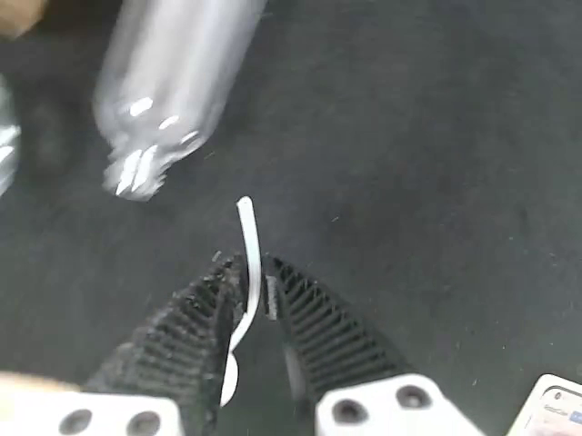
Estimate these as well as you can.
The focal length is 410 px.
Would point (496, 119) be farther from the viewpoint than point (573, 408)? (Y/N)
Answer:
N
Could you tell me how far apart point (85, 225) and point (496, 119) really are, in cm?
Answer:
20.7
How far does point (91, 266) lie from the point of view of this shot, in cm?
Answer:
18.2
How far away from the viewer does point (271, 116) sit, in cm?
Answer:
18.7
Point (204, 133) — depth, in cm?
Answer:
17.9
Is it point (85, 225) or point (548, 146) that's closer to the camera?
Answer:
point (85, 225)
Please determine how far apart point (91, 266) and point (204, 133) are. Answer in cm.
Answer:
7.7
